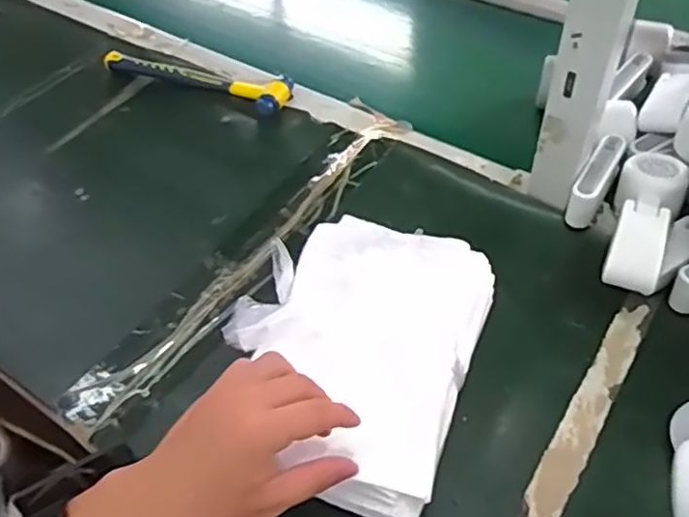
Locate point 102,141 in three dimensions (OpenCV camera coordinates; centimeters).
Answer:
(-27.5, -13.3, 72.7)

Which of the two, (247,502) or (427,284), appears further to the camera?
(427,284)

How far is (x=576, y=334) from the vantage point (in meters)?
0.52

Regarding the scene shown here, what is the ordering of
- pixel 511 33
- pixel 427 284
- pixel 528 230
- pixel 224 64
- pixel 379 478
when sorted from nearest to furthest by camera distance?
1. pixel 379 478
2. pixel 427 284
3. pixel 528 230
4. pixel 224 64
5. pixel 511 33

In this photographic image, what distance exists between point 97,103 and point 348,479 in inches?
22.55

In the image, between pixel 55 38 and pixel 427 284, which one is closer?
pixel 427 284

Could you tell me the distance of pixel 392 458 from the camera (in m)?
0.42

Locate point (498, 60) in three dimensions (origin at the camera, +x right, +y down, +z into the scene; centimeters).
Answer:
(60.4, -77.6, 244.5)

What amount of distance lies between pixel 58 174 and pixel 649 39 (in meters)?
0.68

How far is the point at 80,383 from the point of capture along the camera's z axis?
0.52m

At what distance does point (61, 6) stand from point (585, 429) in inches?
34.63

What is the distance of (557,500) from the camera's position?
0.43 meters

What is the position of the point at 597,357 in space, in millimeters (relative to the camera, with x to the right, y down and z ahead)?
(205, 80, 500)

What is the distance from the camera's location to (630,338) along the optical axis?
508 mm

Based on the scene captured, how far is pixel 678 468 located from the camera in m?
0.31

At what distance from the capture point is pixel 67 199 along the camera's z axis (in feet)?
2.21

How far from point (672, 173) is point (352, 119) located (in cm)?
33.7

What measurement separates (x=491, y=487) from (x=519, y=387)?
83 millimetres

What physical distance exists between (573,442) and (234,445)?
0.26 meters

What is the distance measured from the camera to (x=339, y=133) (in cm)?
69.5

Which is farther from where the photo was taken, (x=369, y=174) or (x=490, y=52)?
(x=490, y=52)

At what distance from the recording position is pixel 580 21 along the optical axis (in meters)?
0.46

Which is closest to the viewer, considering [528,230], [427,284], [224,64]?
[427,284]
